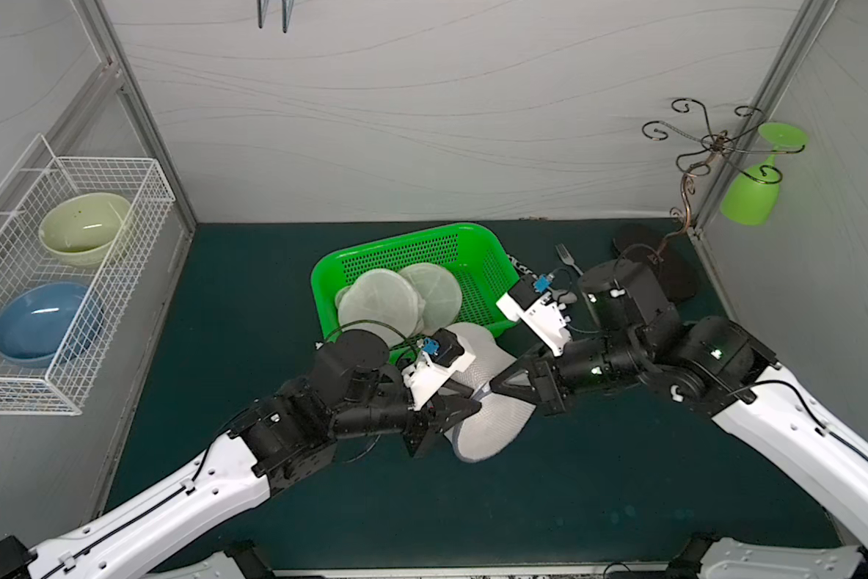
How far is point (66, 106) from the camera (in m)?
0.848
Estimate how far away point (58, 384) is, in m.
0.563
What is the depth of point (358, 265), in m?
1.079
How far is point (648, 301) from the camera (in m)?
0.510
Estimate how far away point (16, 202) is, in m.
0.705
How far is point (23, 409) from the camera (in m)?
0.603
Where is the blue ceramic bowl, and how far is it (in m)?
(31, 327), 0.659 m
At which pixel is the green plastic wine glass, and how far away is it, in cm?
(752, 196), 96.5 cm
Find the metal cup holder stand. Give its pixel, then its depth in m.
(721, 142), 0.917 m
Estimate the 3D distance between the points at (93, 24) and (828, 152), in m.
1.236
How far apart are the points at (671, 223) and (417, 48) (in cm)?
59.6
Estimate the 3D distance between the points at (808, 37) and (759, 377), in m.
0.762
